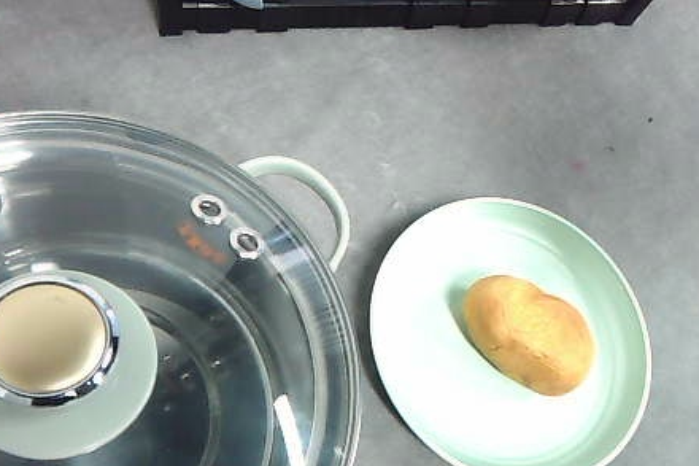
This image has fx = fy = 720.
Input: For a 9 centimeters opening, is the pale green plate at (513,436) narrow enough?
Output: no
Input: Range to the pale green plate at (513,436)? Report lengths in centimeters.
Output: 49.1
